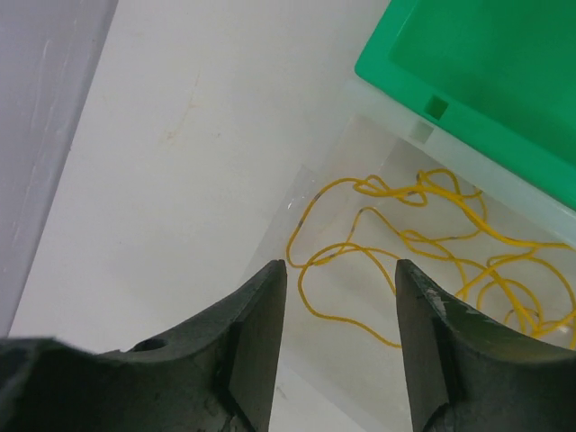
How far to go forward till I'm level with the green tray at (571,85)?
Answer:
roughly 9 centimeters
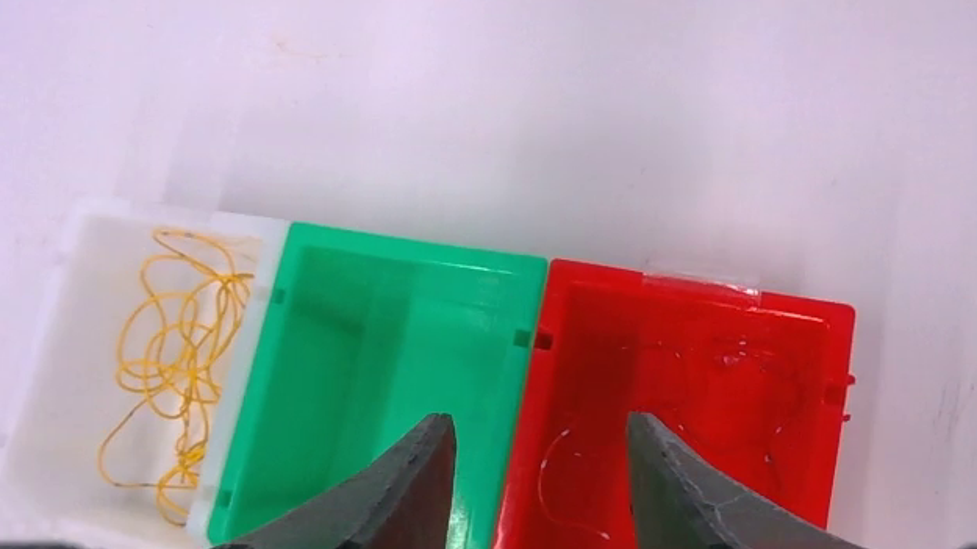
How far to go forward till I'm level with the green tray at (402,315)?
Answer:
roughly 16 centimeters
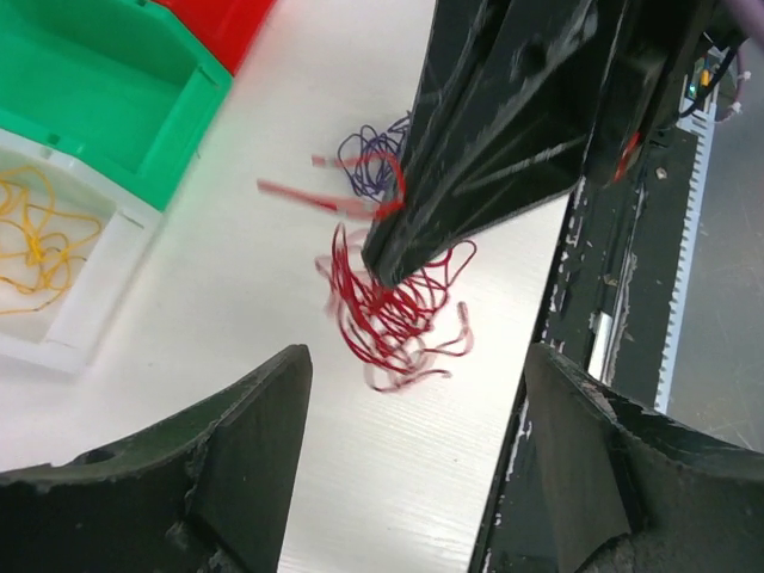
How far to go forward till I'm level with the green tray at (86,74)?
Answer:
roughly 30 centimeters
